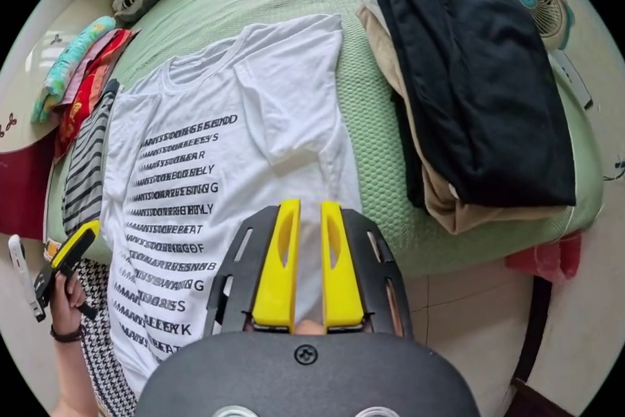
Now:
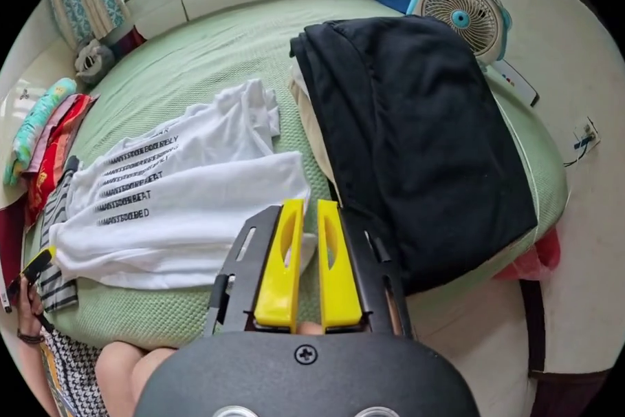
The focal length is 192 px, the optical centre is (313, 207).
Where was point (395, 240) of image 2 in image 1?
[469, 139]
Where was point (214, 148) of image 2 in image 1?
[272, 60]
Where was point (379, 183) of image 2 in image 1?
[456, 88]
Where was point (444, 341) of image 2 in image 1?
[451, 316]
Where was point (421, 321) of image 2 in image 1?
[435, 289]
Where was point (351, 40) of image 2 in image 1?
out of view
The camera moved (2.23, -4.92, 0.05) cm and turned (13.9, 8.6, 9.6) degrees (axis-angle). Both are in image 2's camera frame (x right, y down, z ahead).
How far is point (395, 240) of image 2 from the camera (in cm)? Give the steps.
In image 1: (469, 139)
Lens distortion: too large to triangulate
Depth by eye ≈ 10.7 cm
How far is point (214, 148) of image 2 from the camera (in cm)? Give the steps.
In image 1: (272, 60)
Lens distortion: too large to triangulate
Depth by eye ≈ 25.6 cm
